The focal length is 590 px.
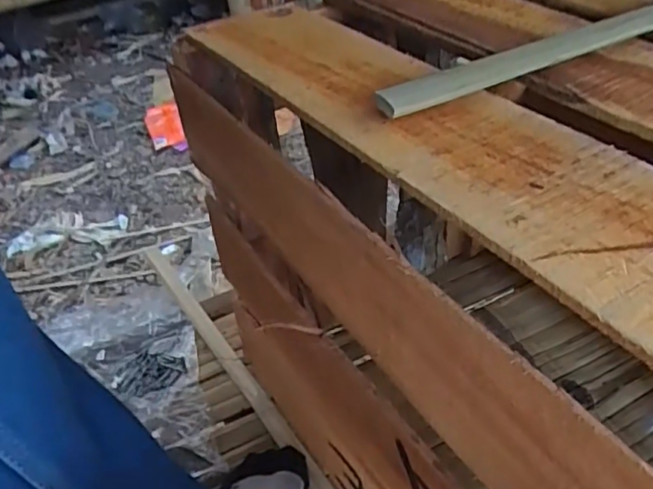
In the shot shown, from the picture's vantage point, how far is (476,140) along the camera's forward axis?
278 mm

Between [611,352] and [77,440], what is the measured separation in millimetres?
507

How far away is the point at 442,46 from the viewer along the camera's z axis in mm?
408

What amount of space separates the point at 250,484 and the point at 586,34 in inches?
16.81

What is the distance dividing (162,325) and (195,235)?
1.20 metres

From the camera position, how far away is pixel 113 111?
2.65 m

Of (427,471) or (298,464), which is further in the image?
(298,464)

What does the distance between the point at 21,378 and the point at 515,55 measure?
0.32 metres

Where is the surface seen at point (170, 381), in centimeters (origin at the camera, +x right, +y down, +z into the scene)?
(-16.5, 14.6, 63.9)

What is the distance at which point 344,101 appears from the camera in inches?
12.66

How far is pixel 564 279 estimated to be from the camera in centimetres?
20.1

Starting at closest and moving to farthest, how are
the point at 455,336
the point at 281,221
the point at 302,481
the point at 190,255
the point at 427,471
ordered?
the point at 455,336 → the point at 427,471 → the point at 281,221 → the point at 302,481 → the point at 190,255

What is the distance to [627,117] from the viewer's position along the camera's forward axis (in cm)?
28.0

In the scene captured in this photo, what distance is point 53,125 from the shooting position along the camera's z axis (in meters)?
2.45

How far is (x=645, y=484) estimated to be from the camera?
17.2 cm

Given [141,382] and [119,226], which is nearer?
[141,382]

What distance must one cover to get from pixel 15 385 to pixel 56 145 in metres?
2.33

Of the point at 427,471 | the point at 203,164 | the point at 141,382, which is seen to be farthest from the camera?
the point at 141,382

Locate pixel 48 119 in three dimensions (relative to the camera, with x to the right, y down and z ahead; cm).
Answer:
(-114.3, -51.5, 251.8)

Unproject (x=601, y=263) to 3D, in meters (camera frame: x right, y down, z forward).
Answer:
(0.097, 0.007, 0.204)

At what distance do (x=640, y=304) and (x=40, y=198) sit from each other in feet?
7.61

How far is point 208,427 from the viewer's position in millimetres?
595

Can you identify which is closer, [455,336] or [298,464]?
[455,336]
